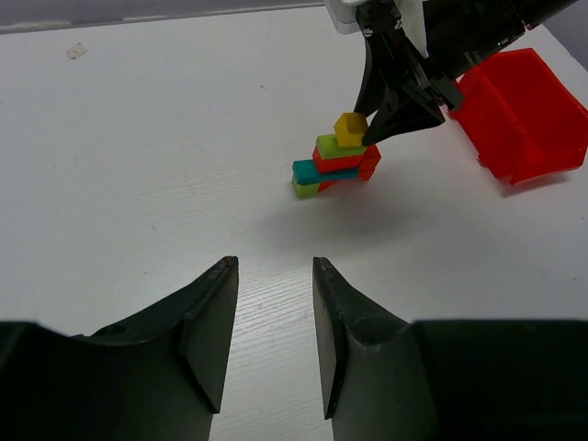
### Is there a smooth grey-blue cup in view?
No

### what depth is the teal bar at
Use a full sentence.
From the viewpoint of this photo, the teal bar is 41 centimeters away.

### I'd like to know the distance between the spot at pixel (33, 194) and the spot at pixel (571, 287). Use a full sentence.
The distance of the spot at pixel (33, 194) from the spot at pixel (571, 287) is about 64 centimeters.

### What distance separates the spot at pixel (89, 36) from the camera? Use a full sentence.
Measured from the camera, the spot at pixel (89, 36) is 52 centimeters away.

